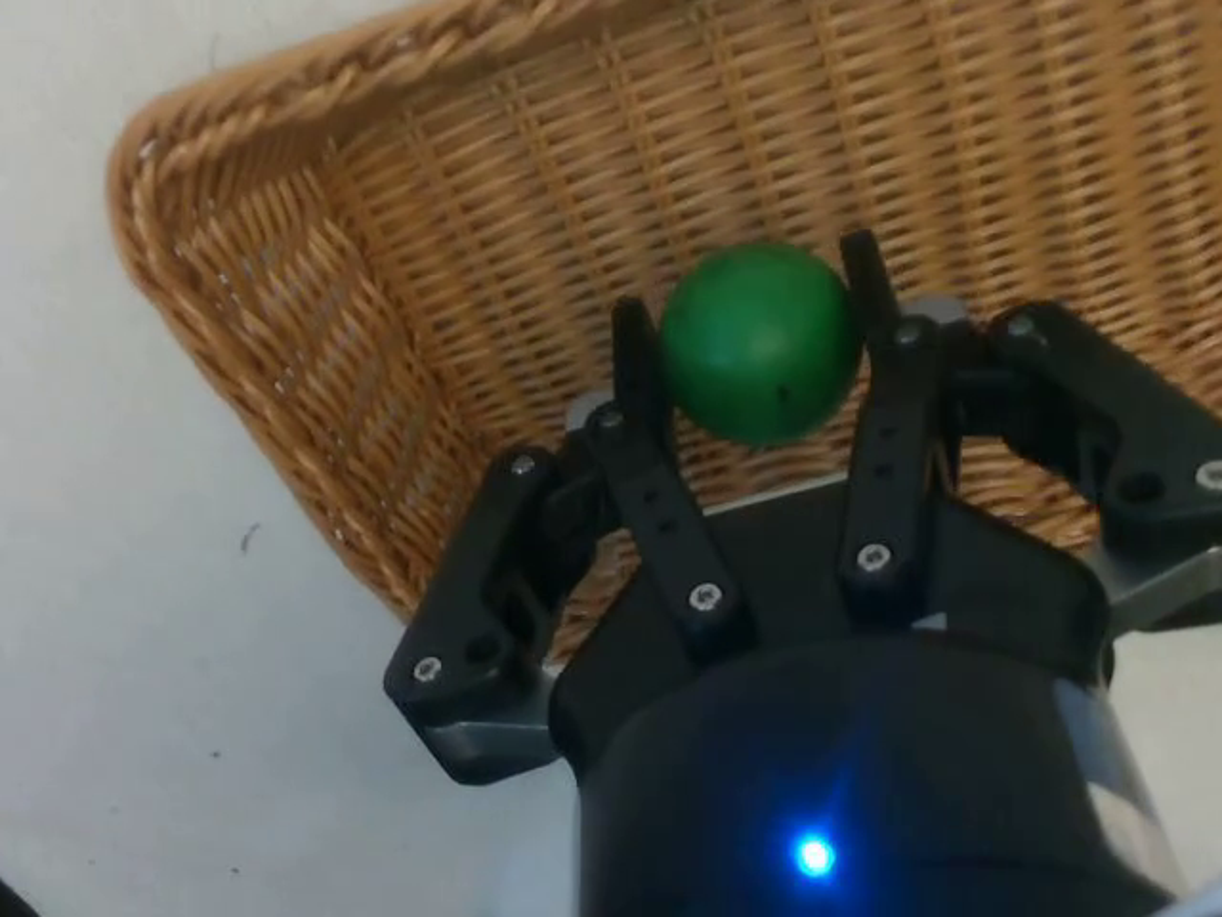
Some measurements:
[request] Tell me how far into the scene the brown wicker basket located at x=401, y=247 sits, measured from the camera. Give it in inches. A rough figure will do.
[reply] Approx. 13 in.
